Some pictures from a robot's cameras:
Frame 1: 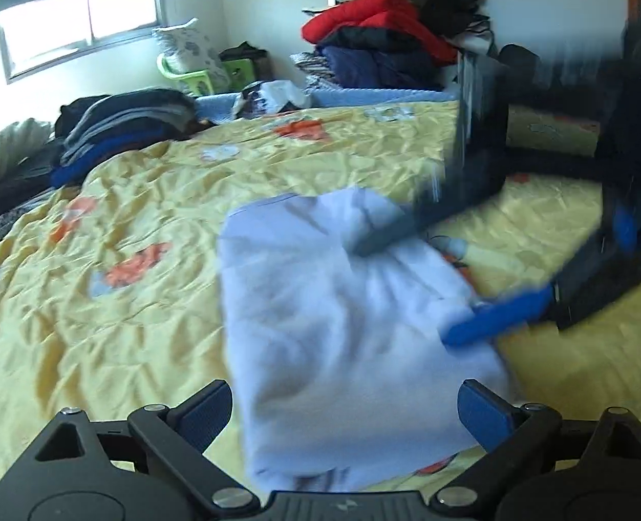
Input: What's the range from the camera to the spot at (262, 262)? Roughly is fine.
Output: 276mm
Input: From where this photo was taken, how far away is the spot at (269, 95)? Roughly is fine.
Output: 808mm
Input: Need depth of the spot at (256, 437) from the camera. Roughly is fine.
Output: 140mm
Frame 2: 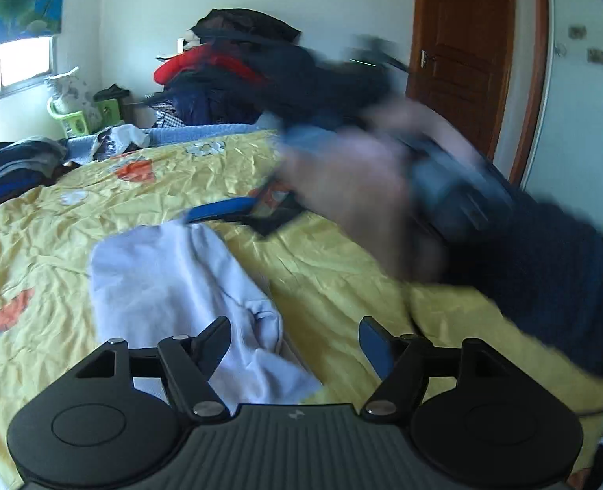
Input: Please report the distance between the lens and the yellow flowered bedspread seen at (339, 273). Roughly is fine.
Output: 308mm
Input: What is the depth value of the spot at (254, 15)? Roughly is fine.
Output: 1416mm
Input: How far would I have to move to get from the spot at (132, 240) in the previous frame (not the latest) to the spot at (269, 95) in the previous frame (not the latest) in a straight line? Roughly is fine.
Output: 564mm
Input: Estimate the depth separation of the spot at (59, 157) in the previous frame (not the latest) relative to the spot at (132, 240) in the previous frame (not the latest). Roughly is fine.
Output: 262mm
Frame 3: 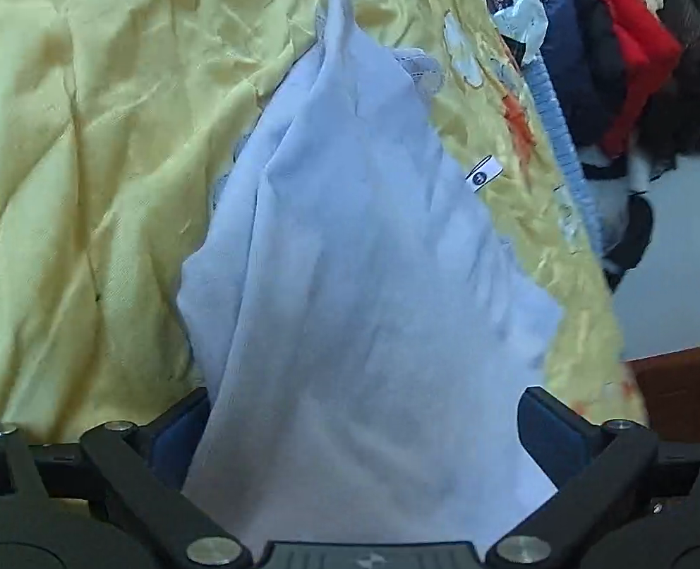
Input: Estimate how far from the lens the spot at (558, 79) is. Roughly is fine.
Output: 1313mm
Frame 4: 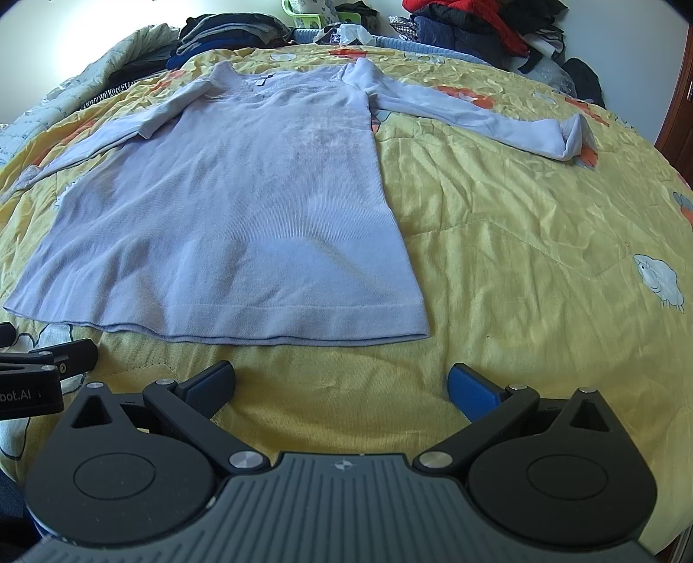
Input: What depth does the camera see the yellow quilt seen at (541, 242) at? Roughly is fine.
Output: 198mm
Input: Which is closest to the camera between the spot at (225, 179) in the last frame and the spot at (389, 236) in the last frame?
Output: The spot at (389, 236) in the last frame
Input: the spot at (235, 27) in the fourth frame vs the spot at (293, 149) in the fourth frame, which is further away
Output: The spot at (235, 27) in the fourth frame
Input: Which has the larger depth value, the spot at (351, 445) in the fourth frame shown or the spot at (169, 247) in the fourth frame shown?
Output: The spot at (169, 247) in the fourth frame shown
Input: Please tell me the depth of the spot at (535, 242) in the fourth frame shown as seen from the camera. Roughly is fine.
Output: 198mm
